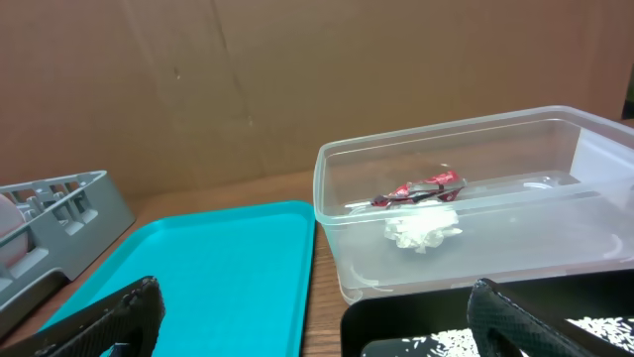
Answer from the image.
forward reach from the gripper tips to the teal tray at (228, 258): 0.274 m
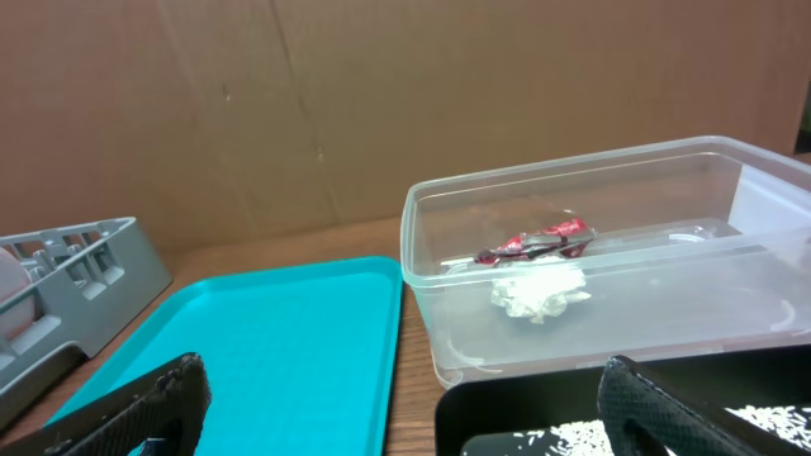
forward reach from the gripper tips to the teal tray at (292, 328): 0.276 m
